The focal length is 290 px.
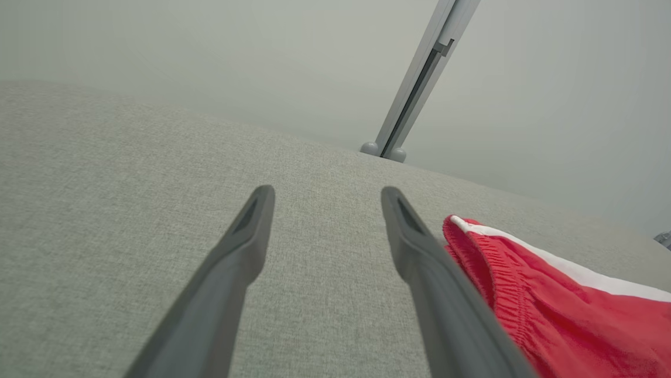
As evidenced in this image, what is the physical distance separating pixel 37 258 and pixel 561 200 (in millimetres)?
1049

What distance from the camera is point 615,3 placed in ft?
1.63

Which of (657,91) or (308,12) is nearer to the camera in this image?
(308,12)

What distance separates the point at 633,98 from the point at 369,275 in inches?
32.61

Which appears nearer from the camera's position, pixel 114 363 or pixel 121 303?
pixel 114 363

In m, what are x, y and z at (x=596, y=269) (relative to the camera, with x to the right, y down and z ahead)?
(0.297, 0.092, 0.317)

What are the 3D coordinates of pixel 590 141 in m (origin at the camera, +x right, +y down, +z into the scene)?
(0.646, -0.119, 0.689)

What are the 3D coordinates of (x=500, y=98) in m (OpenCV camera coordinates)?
(0.373, -0.205, 0.620)

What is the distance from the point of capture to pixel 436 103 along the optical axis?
2.069 feet

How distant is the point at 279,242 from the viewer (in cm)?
22.2

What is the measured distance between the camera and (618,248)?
0.39 metres

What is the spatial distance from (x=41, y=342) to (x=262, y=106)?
0.55m

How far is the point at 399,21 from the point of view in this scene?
1.702 feet

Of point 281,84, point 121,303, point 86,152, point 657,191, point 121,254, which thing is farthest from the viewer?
point 657,191

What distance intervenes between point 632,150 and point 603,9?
414 millimetres

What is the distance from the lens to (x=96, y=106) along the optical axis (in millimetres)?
307

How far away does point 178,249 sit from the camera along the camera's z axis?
0.20 meters

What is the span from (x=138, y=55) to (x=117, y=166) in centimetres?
43.9

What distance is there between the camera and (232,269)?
0.238 feet

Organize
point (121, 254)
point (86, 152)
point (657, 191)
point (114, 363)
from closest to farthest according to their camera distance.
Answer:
point (114, 363), point (121, 254), point (86, 152), point (657, 191)

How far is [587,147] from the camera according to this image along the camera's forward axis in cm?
70.0

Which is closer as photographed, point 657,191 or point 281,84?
point 281,84

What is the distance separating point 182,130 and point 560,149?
840 mm
